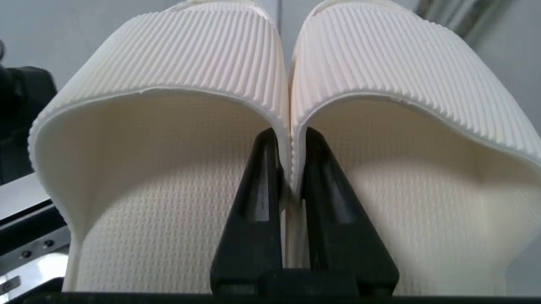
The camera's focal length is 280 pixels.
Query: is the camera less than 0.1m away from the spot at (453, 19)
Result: no
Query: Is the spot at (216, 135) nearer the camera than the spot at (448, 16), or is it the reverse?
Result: the spot at (216, 135)
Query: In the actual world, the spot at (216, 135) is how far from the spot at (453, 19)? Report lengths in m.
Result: 0.257m
